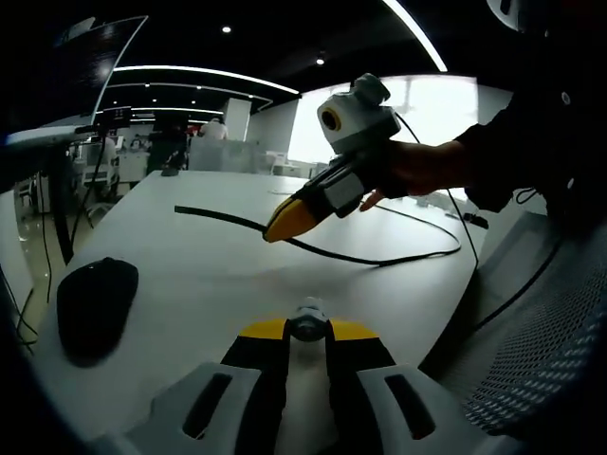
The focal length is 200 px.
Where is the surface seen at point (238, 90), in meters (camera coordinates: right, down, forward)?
(-1.993, -4.047, 4.580)

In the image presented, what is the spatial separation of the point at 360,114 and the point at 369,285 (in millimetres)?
187

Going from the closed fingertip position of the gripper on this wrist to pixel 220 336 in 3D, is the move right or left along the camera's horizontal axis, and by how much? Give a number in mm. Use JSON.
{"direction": "left", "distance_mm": 64}

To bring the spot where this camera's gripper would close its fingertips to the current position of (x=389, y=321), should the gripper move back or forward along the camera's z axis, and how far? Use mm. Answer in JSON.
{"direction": "forward", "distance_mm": 46}

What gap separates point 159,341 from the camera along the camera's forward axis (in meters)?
0.092

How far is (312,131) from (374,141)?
457.5 centimetres

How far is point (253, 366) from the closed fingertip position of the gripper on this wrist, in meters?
0.061

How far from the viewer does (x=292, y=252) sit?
0.889 feet

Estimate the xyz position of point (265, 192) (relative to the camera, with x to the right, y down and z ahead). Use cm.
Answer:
(-14.0, -12.2, 65.5)

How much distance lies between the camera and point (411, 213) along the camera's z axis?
0.841 m

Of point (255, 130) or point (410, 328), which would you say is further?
point (255, 130)

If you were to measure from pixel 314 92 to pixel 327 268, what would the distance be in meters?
5.046

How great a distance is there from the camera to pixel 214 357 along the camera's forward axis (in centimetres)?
9.9

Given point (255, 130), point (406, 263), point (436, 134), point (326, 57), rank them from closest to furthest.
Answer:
point (406, 263), point (436, 134), point (326, 57), point (255, 130)

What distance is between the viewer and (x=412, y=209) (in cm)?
106.1

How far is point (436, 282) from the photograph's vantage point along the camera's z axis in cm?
24.5

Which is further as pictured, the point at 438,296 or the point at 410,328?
the point at 438,296

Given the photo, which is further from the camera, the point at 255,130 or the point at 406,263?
the point at 255,130

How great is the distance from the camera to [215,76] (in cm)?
361.0

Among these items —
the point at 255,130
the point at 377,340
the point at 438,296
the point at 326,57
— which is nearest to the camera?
the point at 377,340

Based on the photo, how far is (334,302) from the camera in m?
0.181

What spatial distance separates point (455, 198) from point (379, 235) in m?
2.433

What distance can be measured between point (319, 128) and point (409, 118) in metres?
2.145

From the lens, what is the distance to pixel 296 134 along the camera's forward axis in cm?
469.9

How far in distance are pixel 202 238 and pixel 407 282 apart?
287mm

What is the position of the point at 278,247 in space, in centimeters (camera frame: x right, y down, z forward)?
(-4.0, 2.6, 27.5)

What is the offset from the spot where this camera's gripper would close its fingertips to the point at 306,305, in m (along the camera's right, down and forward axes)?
(-0.004, -0.008, 0.010)
